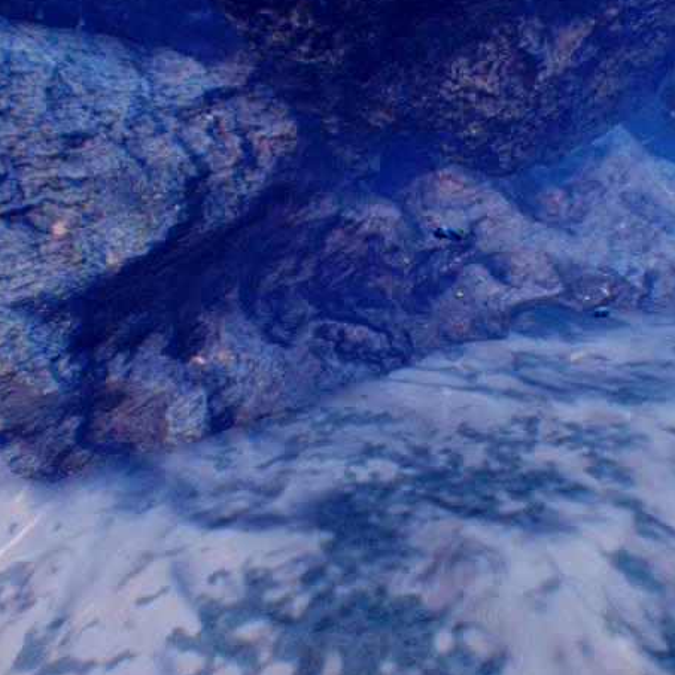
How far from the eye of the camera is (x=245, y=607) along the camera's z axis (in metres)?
2.96

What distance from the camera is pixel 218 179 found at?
4394mm

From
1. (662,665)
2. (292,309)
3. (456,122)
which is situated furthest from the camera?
(292,309)

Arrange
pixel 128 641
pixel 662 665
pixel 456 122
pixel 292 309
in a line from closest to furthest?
pixel 662 665 < pixel 128 641 < pixel 456 122 < pixel 292 309

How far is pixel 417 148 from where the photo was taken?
586cm

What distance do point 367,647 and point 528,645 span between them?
80 cm

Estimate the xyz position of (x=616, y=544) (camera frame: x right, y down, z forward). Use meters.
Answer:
(1.66, 1.22, 2.76)

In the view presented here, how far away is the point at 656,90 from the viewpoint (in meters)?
5.23

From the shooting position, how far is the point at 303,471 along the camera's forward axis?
3917 millimetres

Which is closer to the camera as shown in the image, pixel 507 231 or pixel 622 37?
pixel 622 37

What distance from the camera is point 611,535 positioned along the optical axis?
281 centimetres

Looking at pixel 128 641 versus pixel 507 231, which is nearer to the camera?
pixel 128 641

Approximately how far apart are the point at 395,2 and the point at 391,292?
12.3 ft

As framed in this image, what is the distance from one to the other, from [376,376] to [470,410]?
127 cm

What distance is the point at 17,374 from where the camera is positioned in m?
4.19

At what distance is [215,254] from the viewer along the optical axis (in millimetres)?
4838

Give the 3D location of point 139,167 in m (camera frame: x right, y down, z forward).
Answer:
(-1.63, -1.44, 4.10)

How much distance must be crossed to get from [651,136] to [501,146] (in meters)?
4.35

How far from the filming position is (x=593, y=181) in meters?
6.55

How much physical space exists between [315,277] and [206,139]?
2.18 m

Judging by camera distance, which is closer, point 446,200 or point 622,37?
point 622,37

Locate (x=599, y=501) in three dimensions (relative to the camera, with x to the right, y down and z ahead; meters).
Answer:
(1.73, 1.07, 3.04)

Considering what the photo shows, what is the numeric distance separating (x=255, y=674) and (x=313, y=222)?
163 inches
